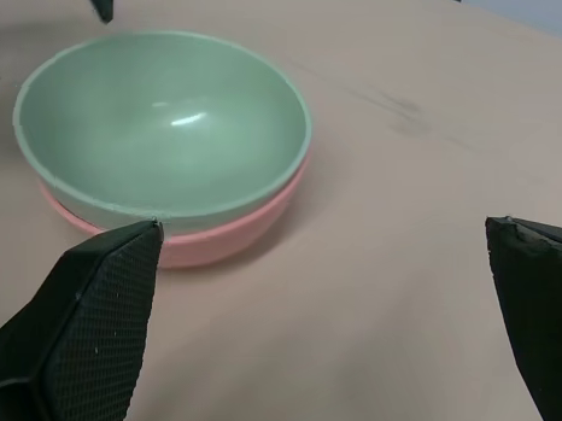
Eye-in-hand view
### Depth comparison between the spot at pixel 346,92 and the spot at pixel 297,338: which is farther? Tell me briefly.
Probably the spot at pixel 346,92.

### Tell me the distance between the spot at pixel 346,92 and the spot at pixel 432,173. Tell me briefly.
Straight line: 4.5 inches.

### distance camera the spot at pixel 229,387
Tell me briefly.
8.0 inches or so.

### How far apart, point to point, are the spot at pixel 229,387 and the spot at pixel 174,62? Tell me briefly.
Just about 7.5 inches.

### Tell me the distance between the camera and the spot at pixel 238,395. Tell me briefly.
Close to 7.9 inches.

